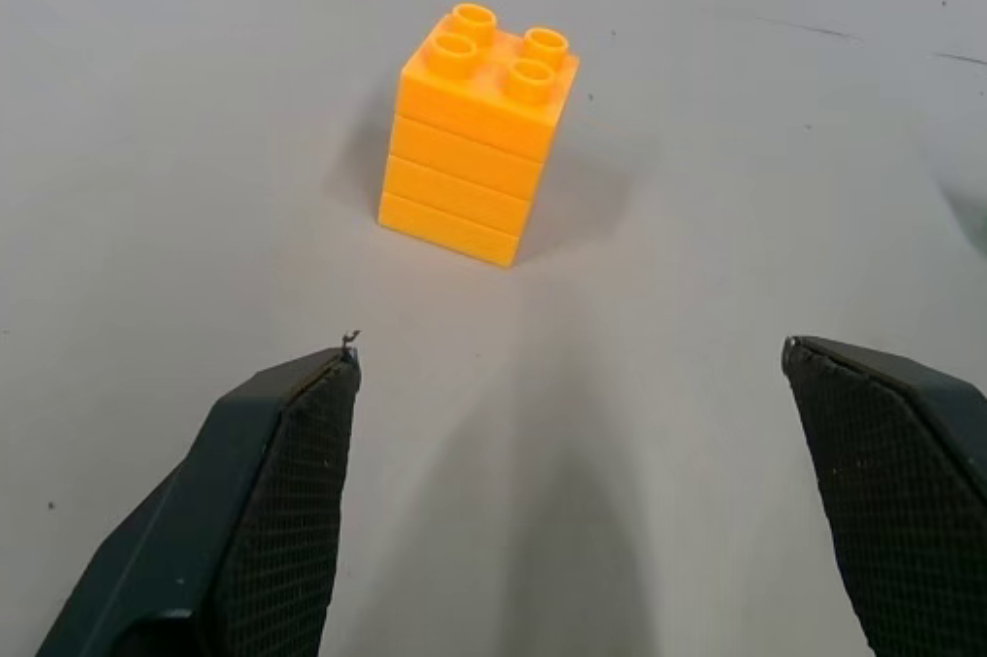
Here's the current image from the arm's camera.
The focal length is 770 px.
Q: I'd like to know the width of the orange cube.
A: 1.3 inches
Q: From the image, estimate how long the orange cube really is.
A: 1.9 inches
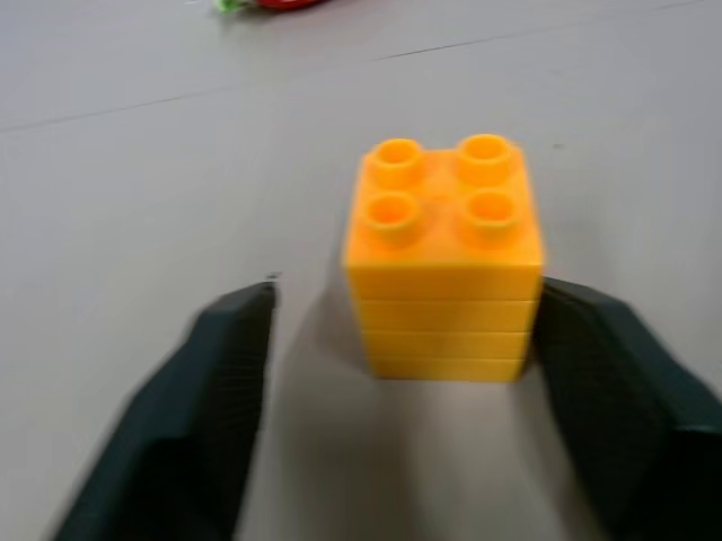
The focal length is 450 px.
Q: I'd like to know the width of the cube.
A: 1.3 inches
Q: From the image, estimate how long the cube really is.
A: 1.9 inches
